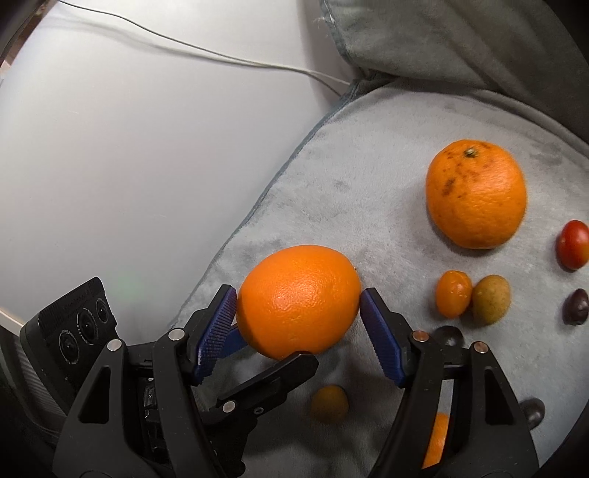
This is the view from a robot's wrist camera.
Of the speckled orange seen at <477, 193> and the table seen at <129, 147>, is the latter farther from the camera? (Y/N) Y
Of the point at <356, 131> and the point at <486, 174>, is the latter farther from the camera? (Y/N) N
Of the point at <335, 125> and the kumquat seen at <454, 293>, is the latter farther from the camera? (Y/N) N
